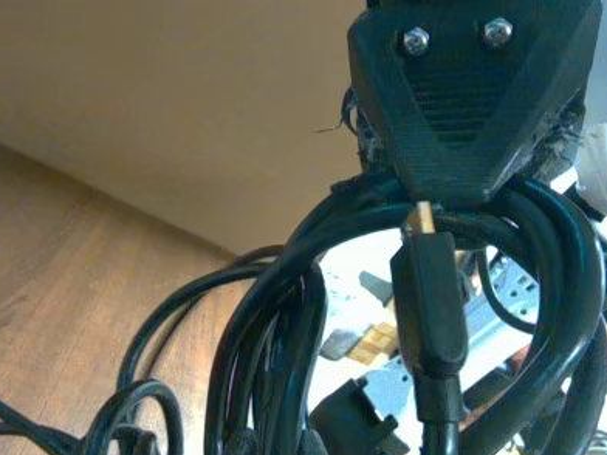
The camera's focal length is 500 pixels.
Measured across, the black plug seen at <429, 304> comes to 0.5 inches.
